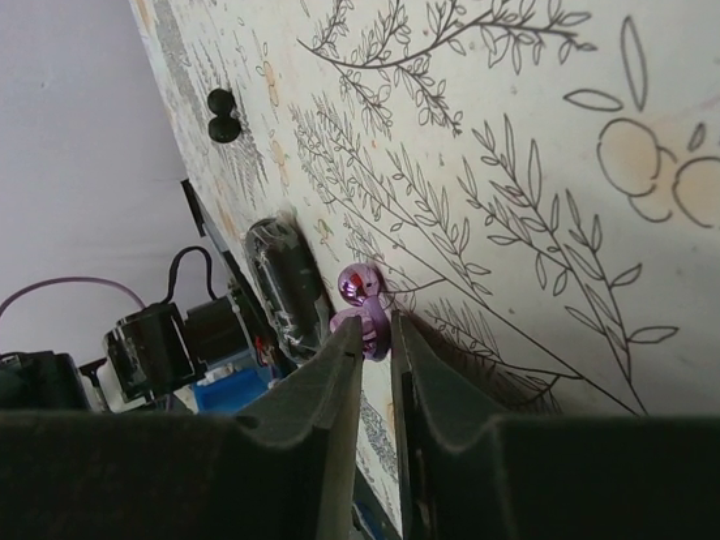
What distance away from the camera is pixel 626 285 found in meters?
0.067

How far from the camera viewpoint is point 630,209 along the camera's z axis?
0.062 metres

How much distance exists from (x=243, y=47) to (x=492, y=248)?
0.154 metres

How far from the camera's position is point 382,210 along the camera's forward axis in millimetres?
134

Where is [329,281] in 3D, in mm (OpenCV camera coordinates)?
(-12, 4, 211)

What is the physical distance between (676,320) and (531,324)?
0.031 meters

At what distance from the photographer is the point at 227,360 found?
0.530 metres

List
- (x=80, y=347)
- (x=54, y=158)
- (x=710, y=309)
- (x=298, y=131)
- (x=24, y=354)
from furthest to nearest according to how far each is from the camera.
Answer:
(x=80, y=347), (x=54, y=158), (x=24, y=354), (x=298, y=131), (x=710, y=309)

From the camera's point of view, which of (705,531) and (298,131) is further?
(298,131)

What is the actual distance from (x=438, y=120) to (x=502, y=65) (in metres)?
0.022

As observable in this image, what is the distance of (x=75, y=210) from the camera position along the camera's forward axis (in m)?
0.719

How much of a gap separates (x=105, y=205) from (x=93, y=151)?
77 mm

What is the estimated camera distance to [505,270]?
92mm

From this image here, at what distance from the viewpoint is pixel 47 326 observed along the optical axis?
0.775m

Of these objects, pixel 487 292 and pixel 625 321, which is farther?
pixel 487 292

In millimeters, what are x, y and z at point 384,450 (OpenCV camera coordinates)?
(11, 82, 235)

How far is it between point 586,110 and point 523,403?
0.063 m

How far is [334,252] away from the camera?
0.618 feet

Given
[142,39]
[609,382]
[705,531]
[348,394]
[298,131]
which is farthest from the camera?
[142,39]

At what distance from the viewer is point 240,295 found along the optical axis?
0.532 metres

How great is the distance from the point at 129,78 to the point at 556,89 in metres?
0.725

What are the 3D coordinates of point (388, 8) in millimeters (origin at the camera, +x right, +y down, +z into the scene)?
(5, -50, 96)
